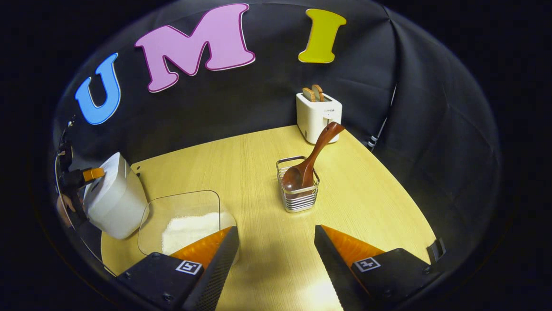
Input: So which is further, the toaster at (318, 114) or the holder at (298, 201)?
Output: As for the toaster at (318, 114) and the holder at (298, 201), the farther away is the toaster.
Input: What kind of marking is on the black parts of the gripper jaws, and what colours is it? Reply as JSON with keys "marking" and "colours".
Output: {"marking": "square printed tag", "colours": ["black", "white"]}
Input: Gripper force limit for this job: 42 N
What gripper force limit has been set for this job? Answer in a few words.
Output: 42 N
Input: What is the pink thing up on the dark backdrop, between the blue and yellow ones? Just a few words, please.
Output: A pink letter M
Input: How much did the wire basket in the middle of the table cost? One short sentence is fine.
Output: The photo can't tell me what the basket cost.
